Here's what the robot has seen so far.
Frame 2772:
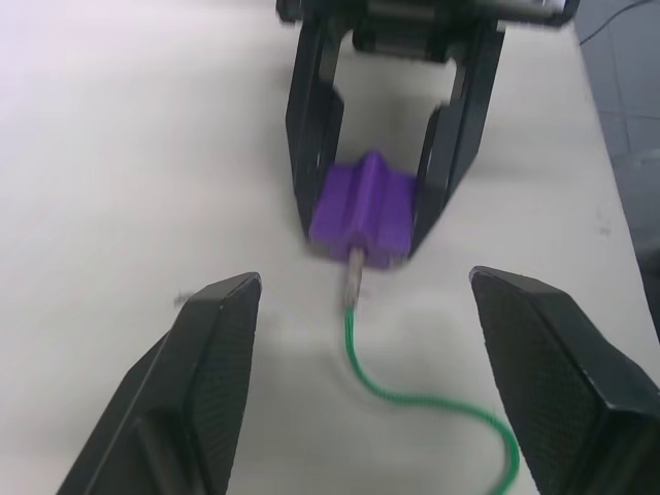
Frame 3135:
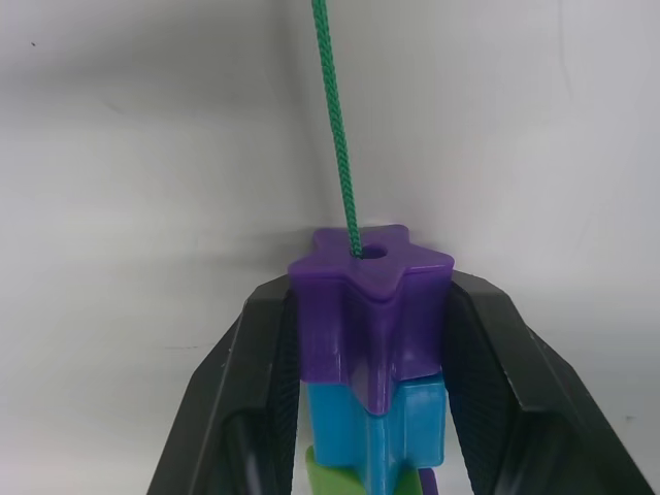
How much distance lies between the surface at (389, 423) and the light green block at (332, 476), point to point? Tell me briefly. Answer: Estimated: 29 mm.
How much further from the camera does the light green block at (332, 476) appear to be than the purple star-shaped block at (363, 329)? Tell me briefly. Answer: 29 mm more distance.
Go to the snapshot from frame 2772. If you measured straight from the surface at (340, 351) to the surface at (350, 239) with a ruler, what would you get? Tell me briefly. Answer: About 33 mm.
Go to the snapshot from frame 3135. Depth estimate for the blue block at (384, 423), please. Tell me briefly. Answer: I'd say 91 mm.
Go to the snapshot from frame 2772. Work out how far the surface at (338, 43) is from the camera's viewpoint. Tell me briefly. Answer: Looks like 131 mm.
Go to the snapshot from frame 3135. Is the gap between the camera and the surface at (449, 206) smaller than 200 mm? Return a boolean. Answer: True
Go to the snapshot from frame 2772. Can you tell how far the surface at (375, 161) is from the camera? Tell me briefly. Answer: 129 mm or so.
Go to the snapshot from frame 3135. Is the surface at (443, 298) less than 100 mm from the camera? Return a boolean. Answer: True
